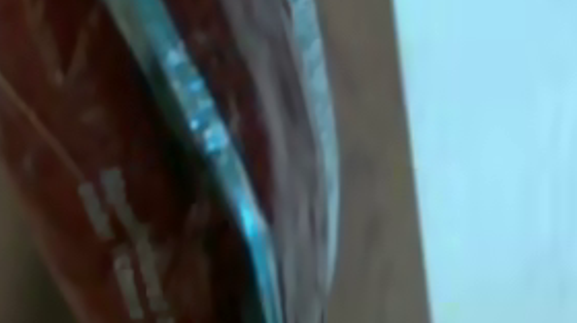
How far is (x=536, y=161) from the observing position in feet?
1.798

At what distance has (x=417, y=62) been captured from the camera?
57.2 cm

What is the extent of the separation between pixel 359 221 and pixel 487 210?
0.118 metres

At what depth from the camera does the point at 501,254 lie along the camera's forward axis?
2.072 ft

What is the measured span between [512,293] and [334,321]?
0.173 m

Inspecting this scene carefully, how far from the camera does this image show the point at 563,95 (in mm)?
499

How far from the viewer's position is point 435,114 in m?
0.588

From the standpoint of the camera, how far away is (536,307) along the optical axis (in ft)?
2.108

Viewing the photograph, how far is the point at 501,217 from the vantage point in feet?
1.984

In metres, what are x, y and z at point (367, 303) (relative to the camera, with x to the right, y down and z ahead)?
(0.077, 0.139, 0.664)

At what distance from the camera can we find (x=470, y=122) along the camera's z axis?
0.571m

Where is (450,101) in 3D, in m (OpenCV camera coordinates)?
(0.136, -0.051, 0.571)

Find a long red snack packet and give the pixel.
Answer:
(143,167)
